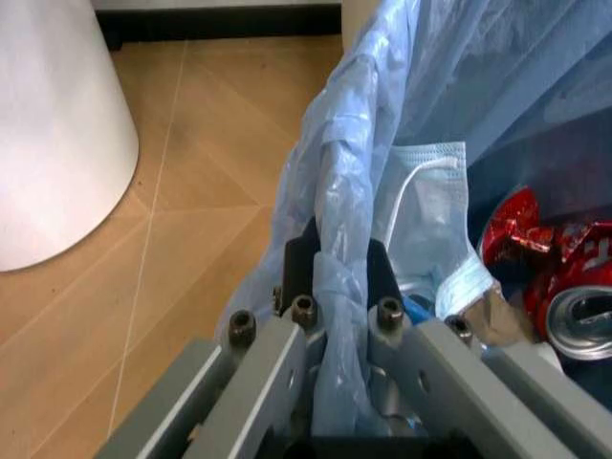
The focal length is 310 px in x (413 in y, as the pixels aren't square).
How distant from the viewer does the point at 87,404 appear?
426mm

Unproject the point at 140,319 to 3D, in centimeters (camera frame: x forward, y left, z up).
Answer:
(48.0, 25.1, -10.2)

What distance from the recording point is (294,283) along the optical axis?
0.103 m

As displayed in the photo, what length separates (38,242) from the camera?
0.488 metres

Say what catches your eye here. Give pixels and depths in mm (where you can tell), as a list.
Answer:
- face mask (430, 220)
- blue bag (340, 238): 96 mm
- red crushed can (563, 276): 184 mm

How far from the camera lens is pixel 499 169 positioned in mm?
206

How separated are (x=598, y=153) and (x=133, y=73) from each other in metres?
0.860

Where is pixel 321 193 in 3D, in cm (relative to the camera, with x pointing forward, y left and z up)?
(10.1, -0.7, 0.9)

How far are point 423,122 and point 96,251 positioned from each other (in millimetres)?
554

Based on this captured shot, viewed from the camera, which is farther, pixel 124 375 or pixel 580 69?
pixel 124 375

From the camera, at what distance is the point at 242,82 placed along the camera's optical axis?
745mm

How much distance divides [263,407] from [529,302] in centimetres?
20.3

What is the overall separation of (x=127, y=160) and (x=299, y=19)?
508 mm

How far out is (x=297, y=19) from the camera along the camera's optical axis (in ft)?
2.660

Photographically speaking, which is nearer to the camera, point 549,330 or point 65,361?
point 549,330

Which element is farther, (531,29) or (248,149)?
(248,149)

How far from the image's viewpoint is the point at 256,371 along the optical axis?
73mm

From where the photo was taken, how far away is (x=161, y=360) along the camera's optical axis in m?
0.455
